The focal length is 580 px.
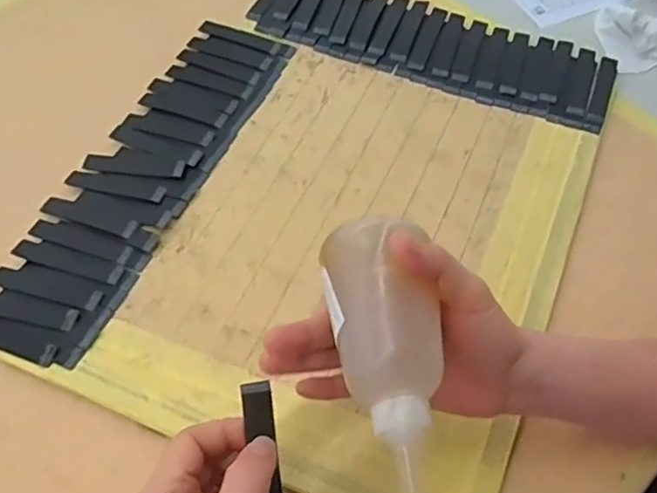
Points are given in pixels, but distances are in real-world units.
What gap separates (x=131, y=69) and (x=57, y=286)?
0.791ft

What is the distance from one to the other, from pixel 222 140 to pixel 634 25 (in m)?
0.435

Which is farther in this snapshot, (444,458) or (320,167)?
(320,167)

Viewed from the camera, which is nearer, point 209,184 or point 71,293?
point 71,293

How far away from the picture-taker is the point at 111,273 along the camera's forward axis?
1.599ft

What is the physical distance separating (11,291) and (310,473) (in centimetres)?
27.9

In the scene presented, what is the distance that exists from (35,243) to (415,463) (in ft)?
1.260

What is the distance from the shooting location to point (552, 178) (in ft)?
1.659

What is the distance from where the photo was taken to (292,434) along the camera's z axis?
0.407 meters

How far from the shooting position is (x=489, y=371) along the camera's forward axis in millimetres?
330

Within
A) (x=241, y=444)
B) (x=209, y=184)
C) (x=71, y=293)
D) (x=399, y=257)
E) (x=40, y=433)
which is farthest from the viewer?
(x=209, y=184)

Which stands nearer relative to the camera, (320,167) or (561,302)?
(561,302)

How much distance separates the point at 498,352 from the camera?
32.7 centimetres

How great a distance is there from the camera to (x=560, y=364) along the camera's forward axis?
33.5 centimetres

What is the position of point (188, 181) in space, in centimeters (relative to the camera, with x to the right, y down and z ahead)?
(-12.2, -5.8, 53.3)

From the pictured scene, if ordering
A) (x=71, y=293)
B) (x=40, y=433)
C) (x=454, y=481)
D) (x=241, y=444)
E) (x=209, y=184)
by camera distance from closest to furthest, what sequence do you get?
1. (x=241, y=444)
2. (x=454, y=481)
3. (x=40, y=433)
4. (x=71, y=293)
5. (x=209, y=184)

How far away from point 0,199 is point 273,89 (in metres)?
0.261

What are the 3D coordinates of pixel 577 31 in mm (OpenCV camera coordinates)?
(270, -233, 612)

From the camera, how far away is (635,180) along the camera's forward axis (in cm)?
50.0

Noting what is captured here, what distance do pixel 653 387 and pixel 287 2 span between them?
0.529 metres

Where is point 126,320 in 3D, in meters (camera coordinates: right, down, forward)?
(-0.154, 0.057, 0.467)

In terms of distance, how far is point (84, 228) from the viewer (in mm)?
515

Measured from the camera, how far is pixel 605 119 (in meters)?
0.536
